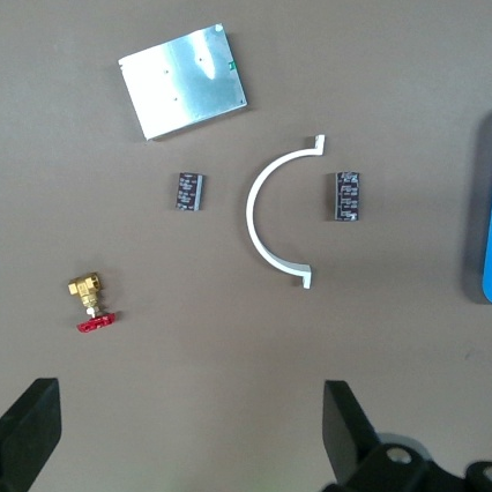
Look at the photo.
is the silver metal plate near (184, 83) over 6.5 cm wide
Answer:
yes
